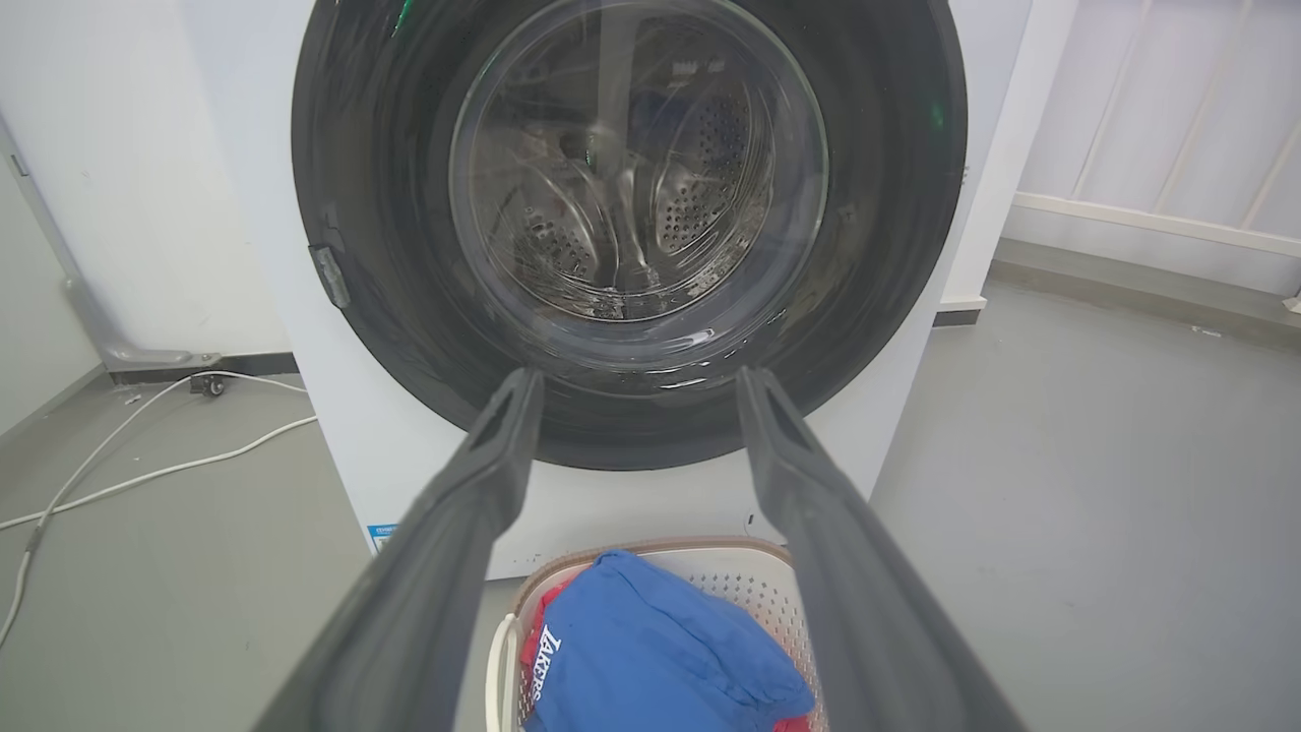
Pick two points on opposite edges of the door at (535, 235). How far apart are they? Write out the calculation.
Real span ~ 48.3 cm
Opposite edges: (307, 235), (946, 235)
Span in the image = 946 - 307 = 639 px
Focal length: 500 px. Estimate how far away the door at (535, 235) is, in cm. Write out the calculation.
Depth = focal length * real span / span in the image = 500 * 48.3 / 639 = 37.8 cm
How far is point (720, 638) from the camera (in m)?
0.461
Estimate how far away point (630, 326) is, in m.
0.503
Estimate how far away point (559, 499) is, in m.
0.552
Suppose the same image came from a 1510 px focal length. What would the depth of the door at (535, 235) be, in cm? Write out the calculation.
Depth = focal length * real span / span in the image = 1510 * 48.3 / 639 = 114.1 cm
